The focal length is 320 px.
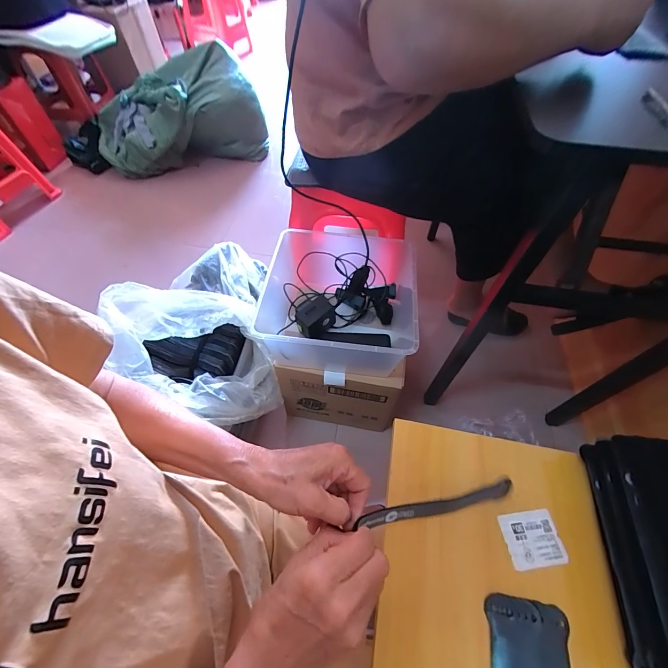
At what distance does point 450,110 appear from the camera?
513mm

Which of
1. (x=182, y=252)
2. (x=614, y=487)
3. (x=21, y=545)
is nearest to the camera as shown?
(x=21, y=545)

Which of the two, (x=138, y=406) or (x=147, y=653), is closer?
(x=147, y=653)

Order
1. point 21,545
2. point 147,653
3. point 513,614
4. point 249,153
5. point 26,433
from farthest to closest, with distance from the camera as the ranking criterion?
point 249,153 → point 513,614 → point 147,653 → point 26,433 → point 21,545

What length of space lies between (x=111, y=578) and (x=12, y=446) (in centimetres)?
9.5

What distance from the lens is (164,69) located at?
1896 millimetres

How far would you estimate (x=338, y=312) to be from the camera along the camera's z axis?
0.786m

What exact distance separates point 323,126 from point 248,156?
1.278m

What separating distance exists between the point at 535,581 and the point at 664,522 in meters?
0.148

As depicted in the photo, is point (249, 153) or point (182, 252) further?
point (182, 252)

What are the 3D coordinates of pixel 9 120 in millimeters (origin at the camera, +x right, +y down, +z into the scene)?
(-1461, -961, 1455)

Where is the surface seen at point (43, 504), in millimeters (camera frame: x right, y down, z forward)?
(-149, 87, 166)

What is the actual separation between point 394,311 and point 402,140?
1.155 ft

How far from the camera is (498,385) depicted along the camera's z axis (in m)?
0.993

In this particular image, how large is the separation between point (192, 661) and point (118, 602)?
8.7 centimetres

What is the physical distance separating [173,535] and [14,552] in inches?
4.45

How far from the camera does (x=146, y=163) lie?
1.478 m

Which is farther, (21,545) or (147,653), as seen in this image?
(147,653)

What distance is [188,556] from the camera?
0.843 feet

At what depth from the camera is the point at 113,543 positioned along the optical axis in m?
0.193

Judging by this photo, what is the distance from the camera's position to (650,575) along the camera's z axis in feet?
0.965

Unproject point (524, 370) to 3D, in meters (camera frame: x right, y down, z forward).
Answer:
(0.632, 0.120, 1.072)

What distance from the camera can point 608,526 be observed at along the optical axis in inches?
13.35
